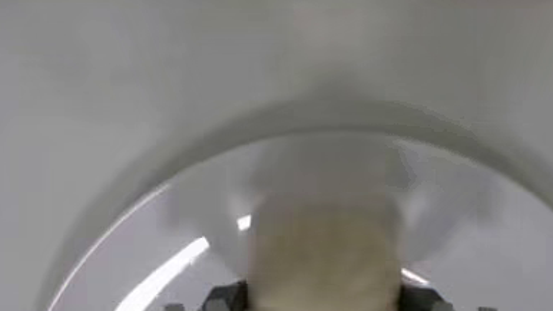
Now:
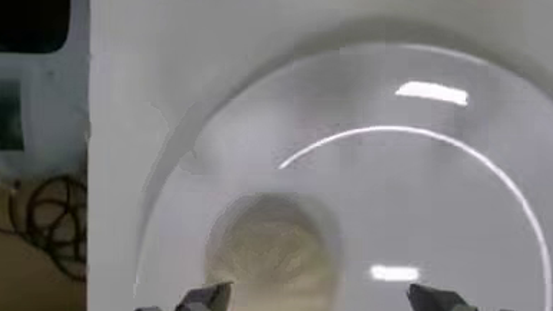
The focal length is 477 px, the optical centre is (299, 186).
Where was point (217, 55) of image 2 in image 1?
[119, 148]
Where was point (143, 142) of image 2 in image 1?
[32, 260]
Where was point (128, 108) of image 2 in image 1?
[12, 218]
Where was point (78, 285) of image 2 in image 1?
out of view
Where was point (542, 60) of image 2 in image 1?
[527, 139]
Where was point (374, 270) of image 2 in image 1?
out of view
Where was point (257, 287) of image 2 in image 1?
out of view
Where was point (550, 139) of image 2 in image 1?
[542, 243]
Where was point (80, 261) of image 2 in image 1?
out of view
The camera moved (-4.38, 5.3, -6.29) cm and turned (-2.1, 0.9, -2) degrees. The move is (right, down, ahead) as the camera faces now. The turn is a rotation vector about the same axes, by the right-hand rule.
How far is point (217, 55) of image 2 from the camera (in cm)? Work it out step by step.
Match in image 1: (119, 148)
Lens distortion: small
Without the rotation = (119, 148) rotated by (2.1, -0.9, 2) degrees = (111, 124)
Disparity in x = 111 − 217 = -106 px
Pixels from centre = 111 − 299 = -188 px
Depth = (focal length × move right − pixels from centre × move ahead) / disparity = (477 × (-4.38) − (-188) × (-6.29)) / (-106) = (-2089.26 − 1182.52) / (-106) = -3271.78 / (-106) = 30.9 cm
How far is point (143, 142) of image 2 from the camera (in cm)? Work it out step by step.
Match in image 1: (32, 260)
Lens distortion: small
Without the rotation = (32, 260) rotated by (2.1, -0.9, 2) degrees = (21, 233)
Disparity in x = 21 − 143 = -122 px
Pixels from centre = 21 − 299 = -278 px
Depth = (focal length × move right − pixels from centre × move ahead) / disparity = (477 × (-4.38) − (-278) × (-6.29)) / (-122) = (-2089.26 − 1748.62) / (-122) = -3837.88 / (-122) = 31.5 cm
